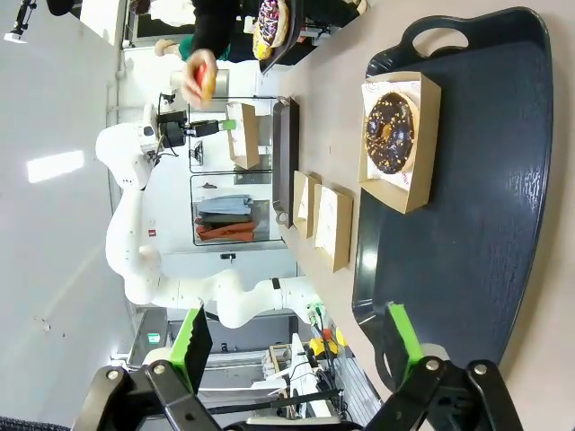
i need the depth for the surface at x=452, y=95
The surface at x=452, y=95 sits about 27.4 cm away.
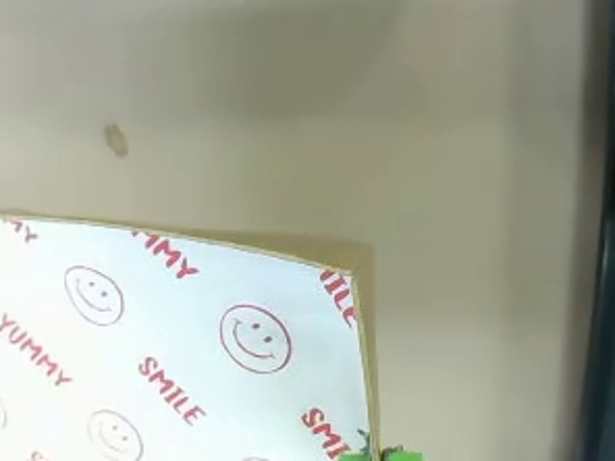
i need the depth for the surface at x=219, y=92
The surface at x=219, y=92 sits about 33.2 cm away.
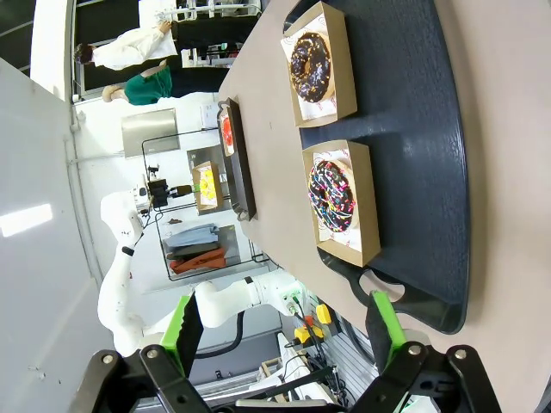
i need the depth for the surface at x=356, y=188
The surface at x=356, y=188 sits about 33.2 cm away.
